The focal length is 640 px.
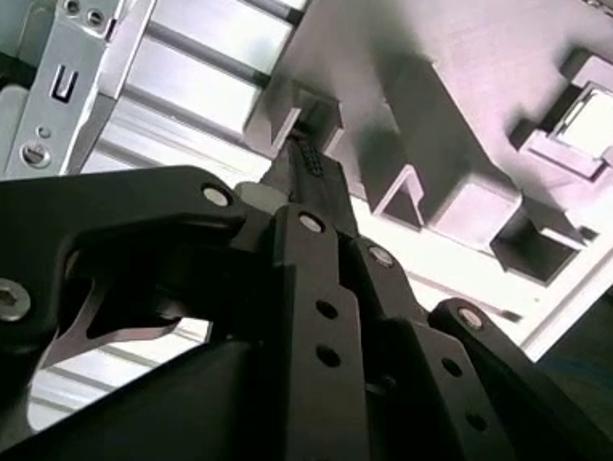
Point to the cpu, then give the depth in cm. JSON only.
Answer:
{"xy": [591, 121], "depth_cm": 36.9}

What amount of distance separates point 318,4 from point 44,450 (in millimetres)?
312

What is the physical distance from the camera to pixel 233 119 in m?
0.376

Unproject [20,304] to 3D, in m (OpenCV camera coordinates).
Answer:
(-0.034, 0.009, 0.073)

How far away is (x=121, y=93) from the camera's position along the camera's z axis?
14.26 inches

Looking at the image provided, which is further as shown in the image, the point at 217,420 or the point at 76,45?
the point at 76,45

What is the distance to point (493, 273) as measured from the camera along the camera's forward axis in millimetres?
454

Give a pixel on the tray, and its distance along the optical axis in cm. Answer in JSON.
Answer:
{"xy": [467, 18], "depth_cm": 34.6}

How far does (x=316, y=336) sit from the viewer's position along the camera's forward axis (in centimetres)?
9.0

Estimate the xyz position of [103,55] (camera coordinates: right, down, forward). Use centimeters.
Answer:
(-5.8, -5.0, 17.8)

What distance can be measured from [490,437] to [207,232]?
5.6 cm

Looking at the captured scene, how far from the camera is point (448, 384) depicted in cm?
9.4

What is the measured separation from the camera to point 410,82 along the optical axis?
13.71 inches

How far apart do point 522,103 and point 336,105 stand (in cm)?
10.9

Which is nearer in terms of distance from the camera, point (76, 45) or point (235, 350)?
point (235, 350)

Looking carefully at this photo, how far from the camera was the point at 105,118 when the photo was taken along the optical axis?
33.1 cm

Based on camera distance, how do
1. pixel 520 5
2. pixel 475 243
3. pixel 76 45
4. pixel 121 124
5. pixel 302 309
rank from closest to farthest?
pixel 302 309 < pixel 76 45 < pixel 475 243 < pixel 520 5 < pixel 121 124

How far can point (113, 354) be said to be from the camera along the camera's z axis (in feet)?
1.543

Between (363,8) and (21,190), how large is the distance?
0.283m
